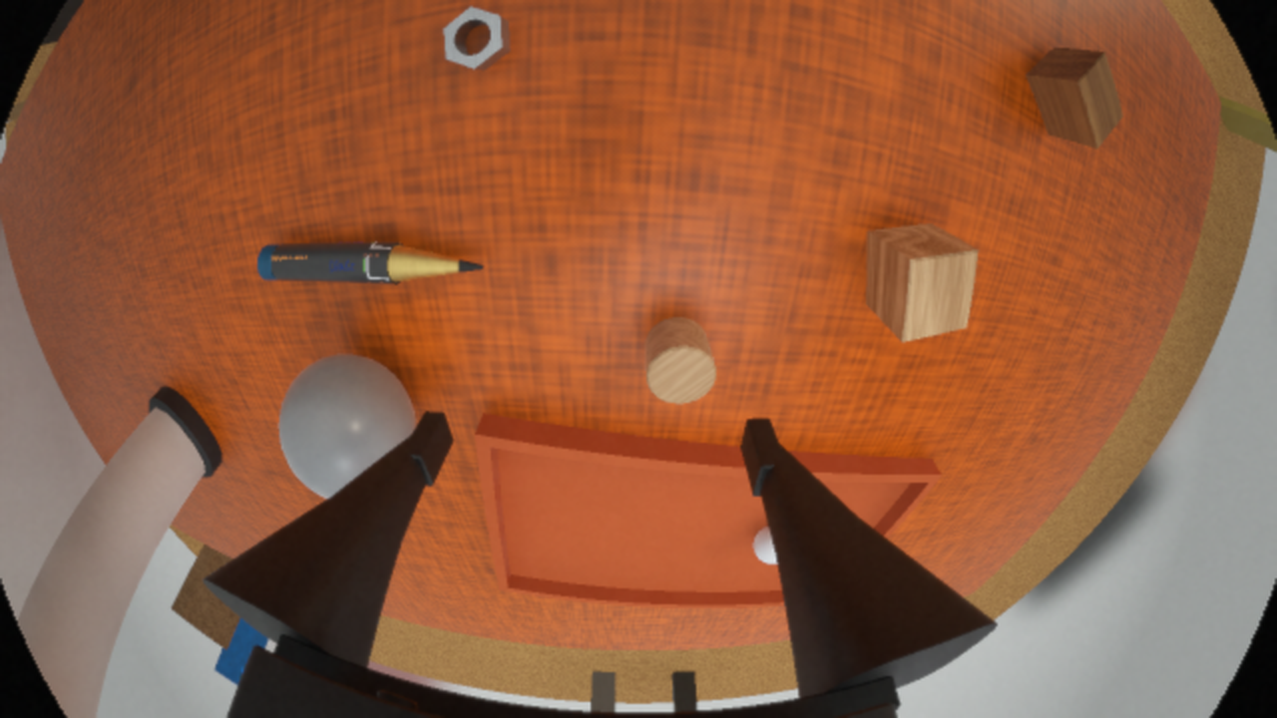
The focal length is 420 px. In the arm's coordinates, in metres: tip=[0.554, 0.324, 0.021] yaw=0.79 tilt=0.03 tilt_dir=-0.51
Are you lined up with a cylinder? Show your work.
Cylinder: pixel (679, 361)
Spot straight below the gripper: (608, 295)
Offset right in the picture ≈ 0.026 m
Offset up in the picture ≈ -0.015 m
Picture right, in the arm's axes = (cos(yaw), sin(yaw)) = (cos(0.79), sin(0.79)) = (0.704, 0.710)
Picture up, in the arm's axes = (-sin(yaw), cos(yaw)) = (-0.710, 0.704)
Move = offset right * picture right + offset up * picture up = 0.026 * (0.704, 0.710) + (-0.015) * (-0.710, 0.704) = (0.029, 0.008) m
New position = tip + move = (0.554, 0.324) + (0.029, 0.008) = (0.583, 0.332) m
Distance to move = sqrt(0.029^2 + 0.008^2) = 0.030 m
Lined up (within 0.02 m)? 0.030 >= 0.02, so no
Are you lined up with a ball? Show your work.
Ball: pixel (342, 419)
Spot straight below the gripper: (608, 295)
Offset right in the picture ≈ -0.099 m
Offset up in the picture ≈ -0.024 m
Picture right, in the arm's axes = (cos(yaw), sin(yaw)) = (cos(0.79), sin(0.79)) = (0.704, 0.710)
Picture up, in the arm's axes = (-sin(yaw), cos(yaw)) = (-0.710, 0.704)
Move = offset right * picture right + offset up * picture up = -0.099 * (0.704, 0.710) + (-0.024) * (-0.710, 0.704) = (-0.053, -0.087) m
New position = tip + move = (0.554, 0.324) + (-0.053, -0.087) = (0.501, 0.237) m
Distance to move = sqrt((-0.053)^2 + (-0.087)^2) = 0.102 m
Lined up (within 0.02 m)? 0.102 >= 0.02, so no
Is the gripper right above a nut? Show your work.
Nut: pixel (463, 30)
Spot straight below the gripper: (608, 295)
Offset right in the picture ≈ -0.046 m
Offset up in the picture ≈ 0.102 m
Picture right, in the arm's axes = (cos(yaw), sin(yaw)) = (cos(0.79), sin(0.79)) = (0.704, 0.710)
Picture up, in the arm's axes = (-sin(yaw), cos(yaw)) = (-0.710, 0.704)
Move = offset right * picture right + offset up * picture up = -0.046 * (0.704, 0.710) + 0.102 * (-0.710, 0.704) = (-0.105, 0.039) m
New position = tip + move = (0.554, 0.324) + (-0.105, 0.039) = (0.449, 0.363) m
Distance to move = sqrt((-0.105)^2 + 0.039^2) = 0.112 m
Lined up (within 0.02 m)? 0.112 >= 0.02, so no
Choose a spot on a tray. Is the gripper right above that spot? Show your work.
Tray: pixel (653, 513)
Spot straight below the gripper: (608, 295)
Offset right in the picture ≈ 0.023 m
Offset up in the picture ≈ -0.134 m
Picture right, in the arm's axes = (cos(yaw), sin(yaw)) = (cos(0.79), sin(0.79)) = (0.704, 0.710)
Picture up, in the arm's axes = (-sin(yaw), cos(yaw)) = (-0.710, 0.704)
Move = offset right * picture right + offset up * picture up = 0.023 * (0.704, 0.710) + (-0.134) * (-0.710, 0.704) = (0.111, -0.078) m
New position = tip + move = (0.554, 0.324) + (0.111, -0.078) = (0.665, 0.246) m
Distance to move = sqrt(0.111^2 + (-0.078)^2) = 0.136 m
Lined up (within 0.02 m)? 0.136 >= 0.02, so no
